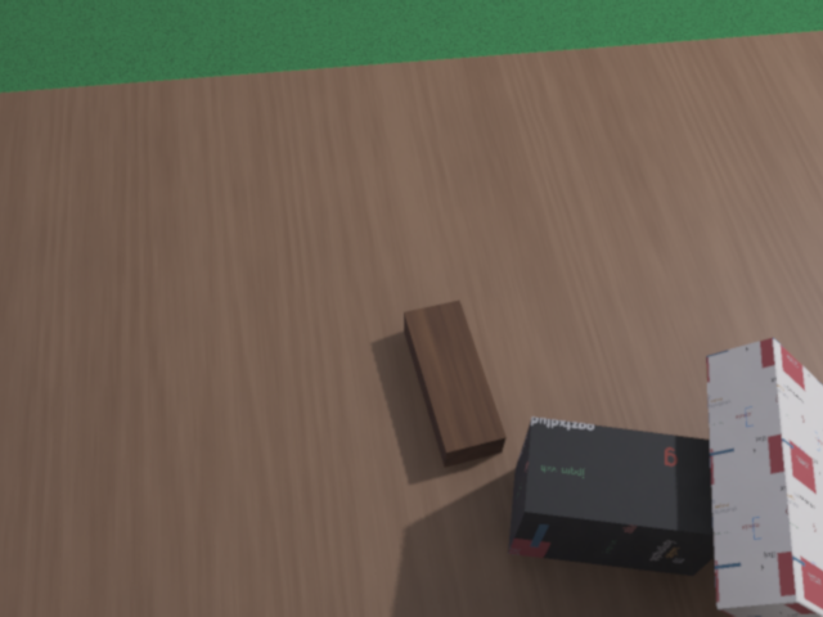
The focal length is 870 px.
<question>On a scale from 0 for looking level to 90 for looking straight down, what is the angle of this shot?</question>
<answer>59°</answer>
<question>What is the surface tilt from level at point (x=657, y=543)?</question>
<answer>90°</answer>
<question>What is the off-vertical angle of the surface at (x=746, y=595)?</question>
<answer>44°</answer>
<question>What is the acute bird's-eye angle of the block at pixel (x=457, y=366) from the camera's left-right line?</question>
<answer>75°</answer>
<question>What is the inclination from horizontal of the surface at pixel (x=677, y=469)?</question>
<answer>0°</answer>
